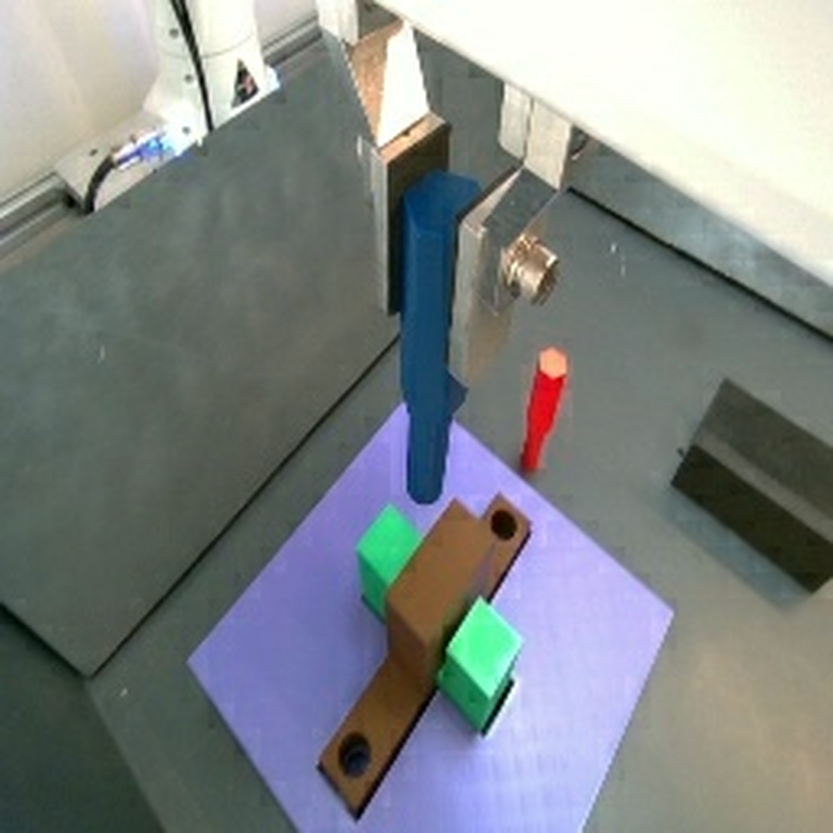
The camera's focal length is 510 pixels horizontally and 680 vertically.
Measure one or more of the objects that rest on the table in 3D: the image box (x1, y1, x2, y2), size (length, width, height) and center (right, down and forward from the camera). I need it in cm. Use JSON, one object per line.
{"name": "red peg", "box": [521, 348, 569, 472], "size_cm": [2.3, 1.9, 10.0], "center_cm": [10.1, 0.3, 42.3]}

